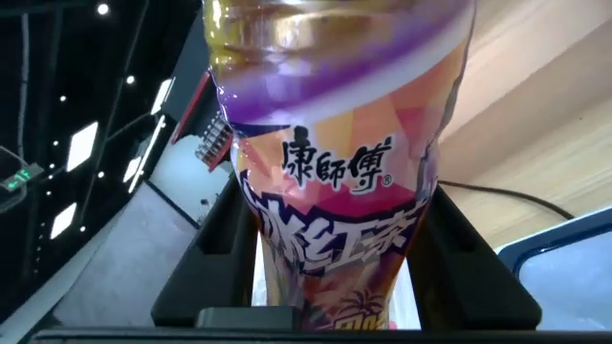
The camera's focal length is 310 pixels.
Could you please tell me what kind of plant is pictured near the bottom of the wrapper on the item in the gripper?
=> A palm tree.
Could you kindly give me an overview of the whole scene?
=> The view is tilted, with a brightly coloured package bearing Chinese characters standing between two black gripper fingers in the foreground. On the left is a dark ceiling with bright lights above a pale wall or panel. On the right is a light wood-like surface with a dark cable running across it.
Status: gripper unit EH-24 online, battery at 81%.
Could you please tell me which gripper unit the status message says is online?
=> The gripper unit reported online is EH-24.
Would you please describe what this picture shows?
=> A gripper's black fingers are around a colourful, shiny drink package with Chinese writing on it, in a room with a dark ceiling and bright lights.
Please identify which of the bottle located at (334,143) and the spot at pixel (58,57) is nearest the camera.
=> The bottle located at (334,143)
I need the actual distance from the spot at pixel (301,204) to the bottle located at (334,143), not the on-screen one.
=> 18 mm
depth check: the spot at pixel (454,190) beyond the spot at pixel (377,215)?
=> Yes
